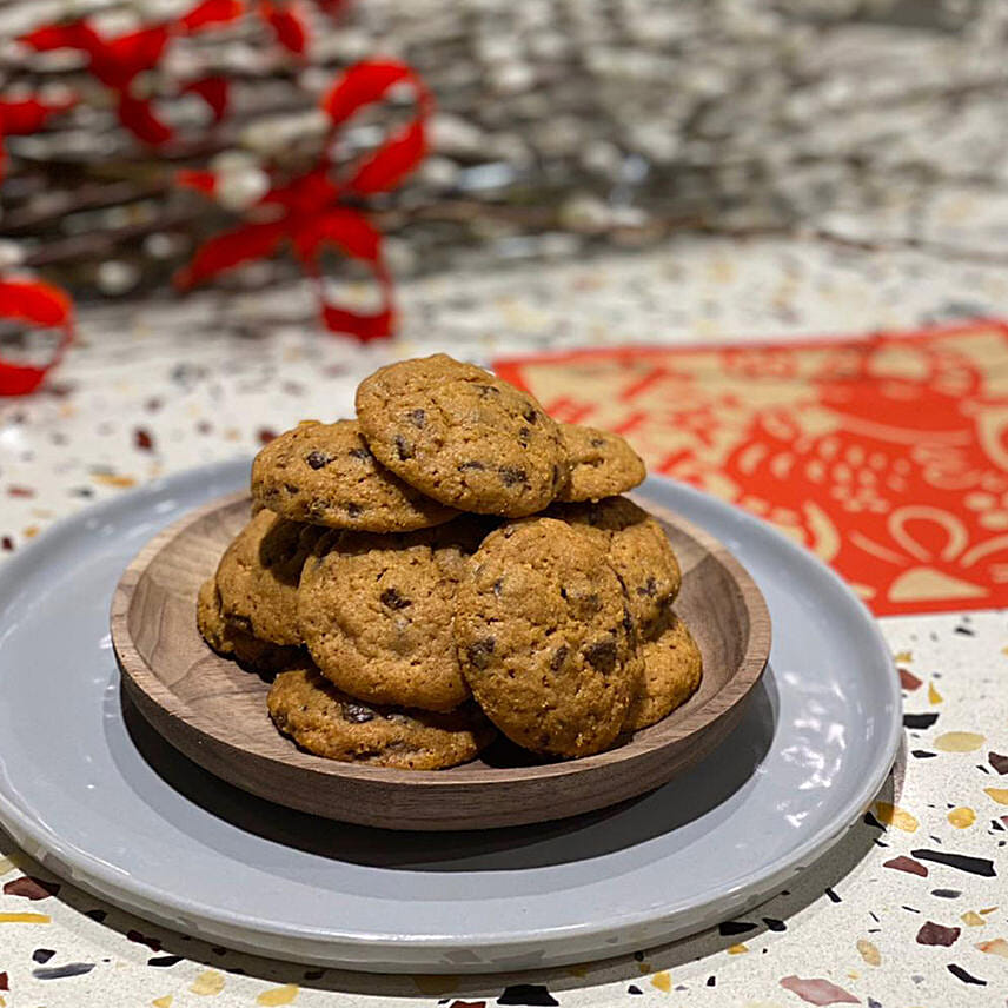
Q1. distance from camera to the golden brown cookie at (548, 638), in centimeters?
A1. 49

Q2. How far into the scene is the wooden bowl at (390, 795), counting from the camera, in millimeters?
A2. 468

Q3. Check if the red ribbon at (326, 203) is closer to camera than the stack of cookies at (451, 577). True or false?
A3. False

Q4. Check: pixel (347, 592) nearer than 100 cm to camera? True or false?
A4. True

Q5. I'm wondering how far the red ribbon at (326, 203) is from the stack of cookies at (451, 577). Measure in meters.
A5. 0.38

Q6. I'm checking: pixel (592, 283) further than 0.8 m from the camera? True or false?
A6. True

